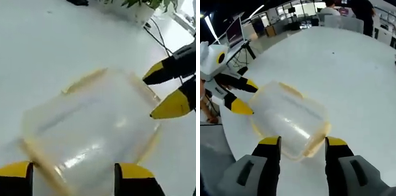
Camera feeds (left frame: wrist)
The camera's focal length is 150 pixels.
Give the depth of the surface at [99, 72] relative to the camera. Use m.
0.313 meters

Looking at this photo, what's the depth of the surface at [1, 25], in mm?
290 millimeters

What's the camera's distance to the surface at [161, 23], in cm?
92.0 centimeters

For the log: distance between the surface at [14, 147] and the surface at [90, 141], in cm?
10.4 centimeters

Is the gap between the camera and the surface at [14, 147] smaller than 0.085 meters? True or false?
false

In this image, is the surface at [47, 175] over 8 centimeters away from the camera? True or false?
true

